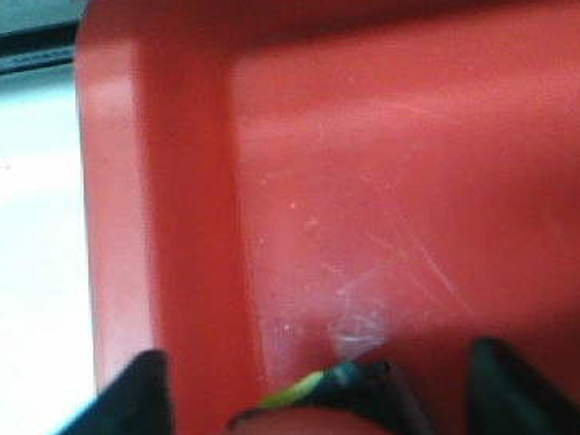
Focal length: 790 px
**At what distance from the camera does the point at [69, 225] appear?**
18.8 cm

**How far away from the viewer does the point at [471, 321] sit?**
16.6 cm

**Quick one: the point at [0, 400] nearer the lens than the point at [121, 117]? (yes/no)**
no

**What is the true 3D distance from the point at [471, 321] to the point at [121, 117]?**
8.3 cm

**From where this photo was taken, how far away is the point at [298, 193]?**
17.7 cm

